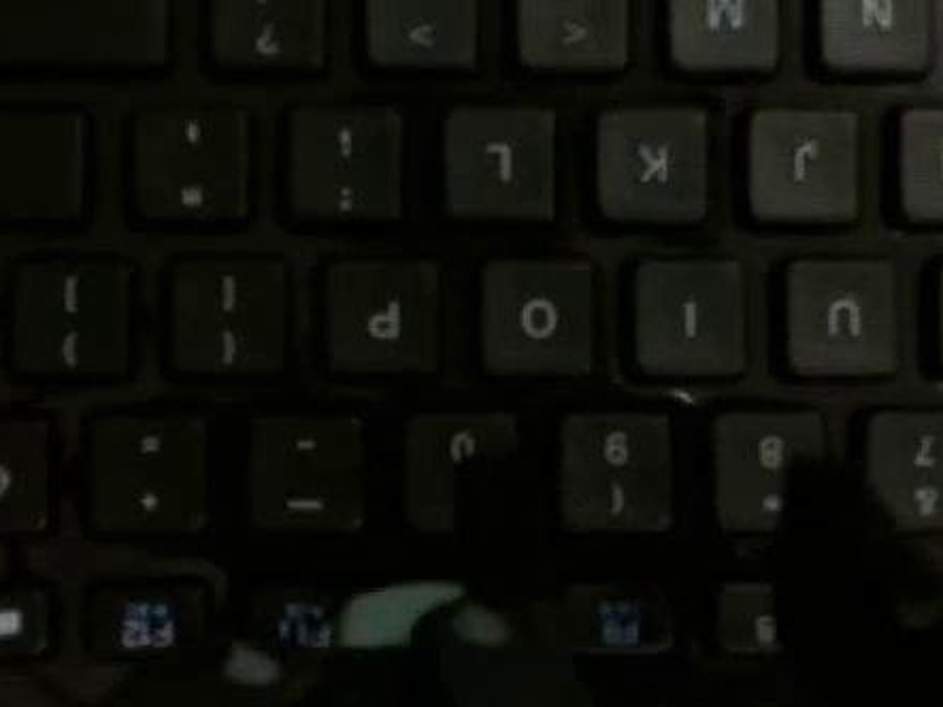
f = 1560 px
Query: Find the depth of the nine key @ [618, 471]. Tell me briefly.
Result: The camera depth at the nine key @ [618, 471] is 19.1 cm.
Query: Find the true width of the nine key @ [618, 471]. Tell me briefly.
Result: The nine key @ [618, 471] is approximately 1.4 cm in width.
